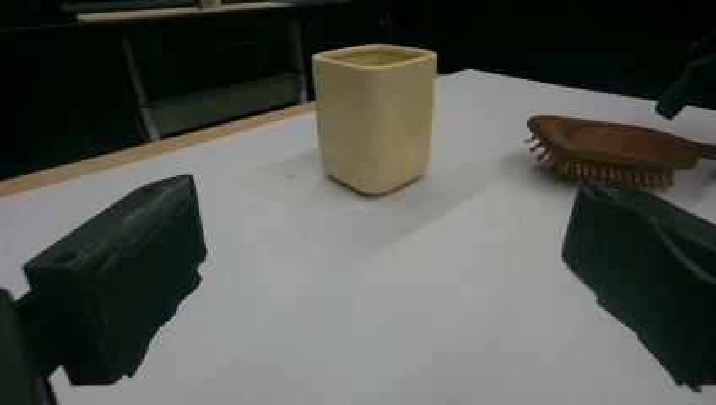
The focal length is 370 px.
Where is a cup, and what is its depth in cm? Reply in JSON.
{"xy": [374, 80], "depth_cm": 25.8}
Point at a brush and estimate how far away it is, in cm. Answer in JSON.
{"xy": [588, 149], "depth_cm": 30.7}
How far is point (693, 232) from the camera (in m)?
0.063
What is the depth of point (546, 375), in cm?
17.4
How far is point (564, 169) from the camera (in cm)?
32.1
